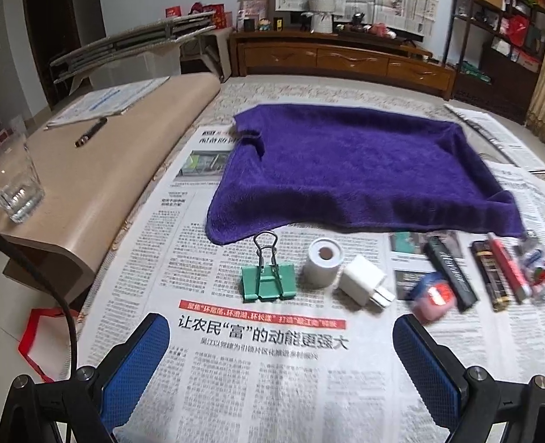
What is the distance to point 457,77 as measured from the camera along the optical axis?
1652 millimetres

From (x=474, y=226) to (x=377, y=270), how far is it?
0.522ft

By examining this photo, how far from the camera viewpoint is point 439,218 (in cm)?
24.1

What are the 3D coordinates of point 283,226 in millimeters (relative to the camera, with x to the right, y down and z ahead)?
(11, 5, 259)

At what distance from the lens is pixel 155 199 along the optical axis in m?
0.30

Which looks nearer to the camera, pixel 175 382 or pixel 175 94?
pixel 175 382

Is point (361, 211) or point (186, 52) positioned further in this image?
point (186, 52)

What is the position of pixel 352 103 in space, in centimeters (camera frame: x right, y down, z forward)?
(15.8, -23.9, 48.5)

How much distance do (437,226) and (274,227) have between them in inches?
6.84

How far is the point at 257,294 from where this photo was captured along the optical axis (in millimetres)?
203

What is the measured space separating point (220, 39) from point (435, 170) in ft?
6.50

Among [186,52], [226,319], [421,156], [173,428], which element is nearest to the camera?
[173,428]

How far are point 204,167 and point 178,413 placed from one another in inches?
10.96

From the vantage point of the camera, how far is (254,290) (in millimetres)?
206

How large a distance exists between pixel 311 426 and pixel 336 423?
0.056 feet

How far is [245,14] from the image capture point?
1.72m

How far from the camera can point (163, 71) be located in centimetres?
126.1

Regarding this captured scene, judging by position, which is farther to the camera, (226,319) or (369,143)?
(369,143)

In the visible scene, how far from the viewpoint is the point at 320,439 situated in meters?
0.13

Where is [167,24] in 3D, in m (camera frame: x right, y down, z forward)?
(-0.488, -0.915, 0.921)

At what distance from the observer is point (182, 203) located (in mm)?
289

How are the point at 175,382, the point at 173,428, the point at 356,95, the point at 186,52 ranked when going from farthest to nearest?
the point at 186,52, the point at 356,95, the point at 175,382, the point at 173,428

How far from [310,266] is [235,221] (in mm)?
88
